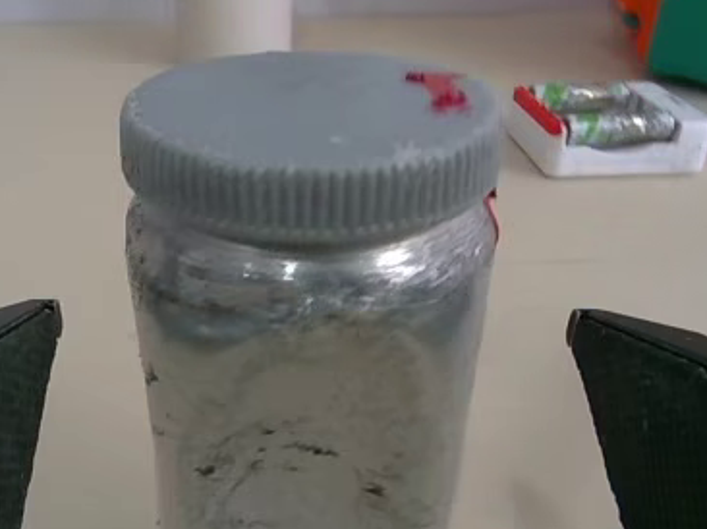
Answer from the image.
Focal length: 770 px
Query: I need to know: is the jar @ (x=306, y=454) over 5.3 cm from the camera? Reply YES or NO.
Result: YES
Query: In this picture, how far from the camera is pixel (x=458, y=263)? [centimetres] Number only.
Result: 8.2
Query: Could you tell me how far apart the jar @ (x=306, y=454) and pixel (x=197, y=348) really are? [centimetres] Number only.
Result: 1.9
